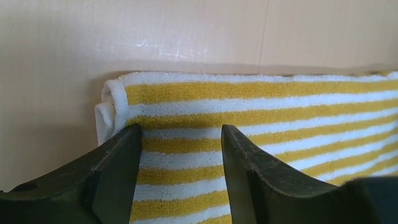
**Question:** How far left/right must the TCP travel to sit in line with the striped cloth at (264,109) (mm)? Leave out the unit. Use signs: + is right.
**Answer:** 56

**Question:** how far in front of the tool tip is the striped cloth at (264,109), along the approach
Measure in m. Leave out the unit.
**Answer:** 0.030

